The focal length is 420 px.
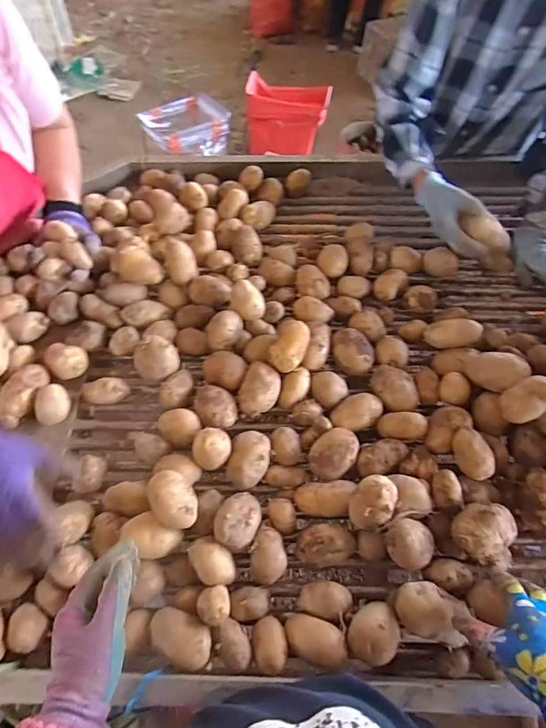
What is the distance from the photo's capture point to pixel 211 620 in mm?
490

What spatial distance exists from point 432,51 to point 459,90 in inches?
3.84

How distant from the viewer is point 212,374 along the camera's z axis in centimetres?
68.6

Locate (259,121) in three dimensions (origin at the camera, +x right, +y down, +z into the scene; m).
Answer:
(-0.053, -0.959, 1.643)

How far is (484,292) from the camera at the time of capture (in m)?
0.846

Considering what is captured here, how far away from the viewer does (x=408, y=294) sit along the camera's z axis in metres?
0.792

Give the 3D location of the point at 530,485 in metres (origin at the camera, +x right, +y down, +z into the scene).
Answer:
(0.354, 0.167, 0.572)

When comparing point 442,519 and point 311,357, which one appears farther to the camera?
point 311,357

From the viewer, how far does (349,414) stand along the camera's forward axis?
0.648 meters

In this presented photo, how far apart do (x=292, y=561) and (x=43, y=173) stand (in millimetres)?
780

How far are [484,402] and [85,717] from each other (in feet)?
2.004

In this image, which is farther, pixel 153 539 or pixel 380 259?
pixel 380 259

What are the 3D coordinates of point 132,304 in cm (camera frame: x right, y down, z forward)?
(-24.8, -10.5, 73.5)

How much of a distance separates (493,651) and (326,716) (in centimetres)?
20.9

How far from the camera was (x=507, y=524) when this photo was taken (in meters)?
0.539

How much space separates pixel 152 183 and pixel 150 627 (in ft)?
2.833

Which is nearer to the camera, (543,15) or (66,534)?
(66,534)

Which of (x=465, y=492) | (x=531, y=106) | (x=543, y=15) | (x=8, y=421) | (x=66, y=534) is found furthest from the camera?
(x=531, y=106)

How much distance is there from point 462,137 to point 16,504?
1067 millimetres

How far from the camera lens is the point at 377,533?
54.6cm

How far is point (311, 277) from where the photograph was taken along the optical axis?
789mm

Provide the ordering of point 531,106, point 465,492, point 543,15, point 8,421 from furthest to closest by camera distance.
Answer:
1. point 531,106
2. point 543,15
3. point 8,421
4. point 465,492

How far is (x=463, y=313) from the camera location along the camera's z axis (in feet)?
2.462
